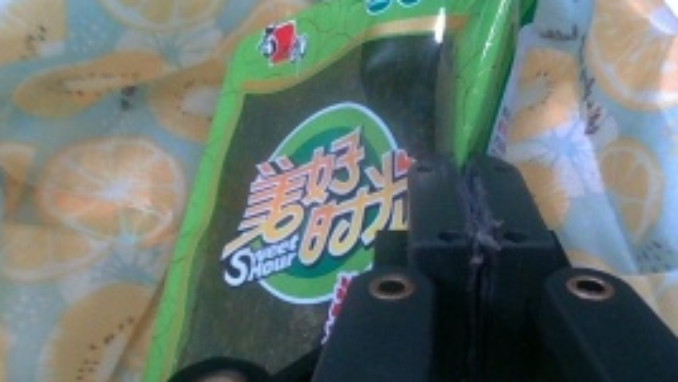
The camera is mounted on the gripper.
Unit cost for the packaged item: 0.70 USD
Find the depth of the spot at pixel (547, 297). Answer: As far as I can tell, the spot at pixel (547, 297) is 6.8 cm from the camera.
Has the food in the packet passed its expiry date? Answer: Can't tell, no expiry date is readable in this photo.
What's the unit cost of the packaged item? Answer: The unit cost is 0.70 USD.
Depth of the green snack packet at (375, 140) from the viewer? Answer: The estimated depth of the green snack packet at (375, 140) from the camera is 12.8 cm.
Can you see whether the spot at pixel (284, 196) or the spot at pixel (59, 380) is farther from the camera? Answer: Of the spot at pixel (284, 196) and the spot at pixel (59, 380), the one with the larger depth is the spot at pixel (59, 380).
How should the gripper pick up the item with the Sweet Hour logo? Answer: Grip it gently by an edge so the contents don't get crushed and the wrapper doesn't tear.
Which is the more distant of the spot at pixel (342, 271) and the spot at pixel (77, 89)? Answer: Between the spot at pixel (342, 271) and the spot at pixel (77, 89), the one lying at greater depth is the spot at pixel (77, 89).
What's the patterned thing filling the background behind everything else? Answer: fabric with an orange-slice print
